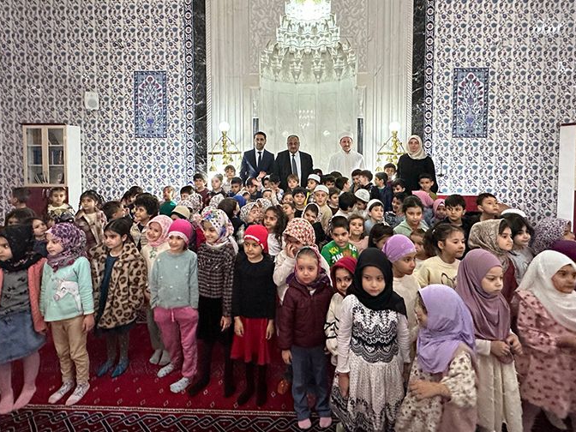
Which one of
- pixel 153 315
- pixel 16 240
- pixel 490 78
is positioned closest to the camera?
pixel 16 240

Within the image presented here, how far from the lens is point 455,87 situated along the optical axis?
9.26 m

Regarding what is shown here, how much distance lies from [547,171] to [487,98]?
1715 mm

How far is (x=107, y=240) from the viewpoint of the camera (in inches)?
146

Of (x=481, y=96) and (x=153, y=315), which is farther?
(x=481, y=96)

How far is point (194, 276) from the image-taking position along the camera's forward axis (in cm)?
359

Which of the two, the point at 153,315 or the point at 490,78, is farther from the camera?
the point at 490,78

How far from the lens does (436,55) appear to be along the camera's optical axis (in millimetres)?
9241

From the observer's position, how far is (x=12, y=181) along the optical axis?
390 inches

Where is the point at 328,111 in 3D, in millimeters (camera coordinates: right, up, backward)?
(812, 2070, -10322)

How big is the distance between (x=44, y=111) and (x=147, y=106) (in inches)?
77.0

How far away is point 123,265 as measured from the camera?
12.3 ft

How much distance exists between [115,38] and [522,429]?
932 cm

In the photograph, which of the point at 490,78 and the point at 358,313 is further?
the point at 490,78

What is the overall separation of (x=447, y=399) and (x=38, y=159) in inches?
352

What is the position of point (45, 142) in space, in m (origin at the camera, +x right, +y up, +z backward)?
(-4.27, 1.29, -9.32)

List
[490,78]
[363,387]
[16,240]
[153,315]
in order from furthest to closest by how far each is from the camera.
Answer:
[490,78] > [153,315] > [16,240] > [363,387]

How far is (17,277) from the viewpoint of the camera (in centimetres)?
334

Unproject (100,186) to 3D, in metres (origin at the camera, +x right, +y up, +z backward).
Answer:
(-3.50, 0.55, -9.86)

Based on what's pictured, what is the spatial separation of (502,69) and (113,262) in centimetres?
798

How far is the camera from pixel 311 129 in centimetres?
1040

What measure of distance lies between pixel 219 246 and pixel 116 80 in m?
7.20

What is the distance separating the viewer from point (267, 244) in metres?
4.07
